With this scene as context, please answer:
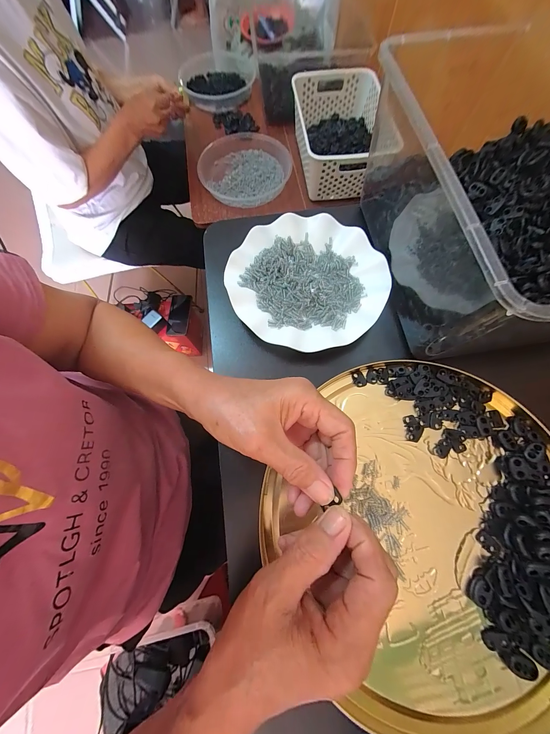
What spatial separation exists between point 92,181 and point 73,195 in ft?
0.25

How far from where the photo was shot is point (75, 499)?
197 millimetres

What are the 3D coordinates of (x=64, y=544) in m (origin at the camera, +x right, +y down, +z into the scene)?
(-0.156, 0.131, 0.188)

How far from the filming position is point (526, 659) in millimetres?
200

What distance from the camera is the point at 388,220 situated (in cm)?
29.6

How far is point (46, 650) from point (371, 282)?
0.42 m

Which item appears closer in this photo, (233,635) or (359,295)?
(233,635)

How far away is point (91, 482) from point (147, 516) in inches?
4.04

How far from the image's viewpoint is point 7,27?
0.45 metres

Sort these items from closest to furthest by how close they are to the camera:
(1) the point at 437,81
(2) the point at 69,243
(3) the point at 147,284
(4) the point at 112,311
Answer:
(4) the point at 112,311 → (1) the point at 437,81 → (2) the point at 69,243 → (3) the point at 147,284

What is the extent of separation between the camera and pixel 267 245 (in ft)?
1.04

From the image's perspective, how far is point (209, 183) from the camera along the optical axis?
0.65 meters

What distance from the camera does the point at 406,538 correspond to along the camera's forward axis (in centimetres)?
23.1

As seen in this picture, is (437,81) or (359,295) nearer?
(359,295)

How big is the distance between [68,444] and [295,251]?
0.30 m

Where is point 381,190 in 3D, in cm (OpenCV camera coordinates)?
(13.1, -21.7, 31.1)

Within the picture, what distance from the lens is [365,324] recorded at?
0.28 metres

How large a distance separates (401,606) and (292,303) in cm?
30.3

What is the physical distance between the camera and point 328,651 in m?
0.12

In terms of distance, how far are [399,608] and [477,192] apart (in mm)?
442

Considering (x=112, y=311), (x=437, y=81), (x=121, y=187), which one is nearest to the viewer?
(x=112, y=311)

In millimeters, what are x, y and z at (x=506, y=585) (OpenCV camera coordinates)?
(190, 179, 208)
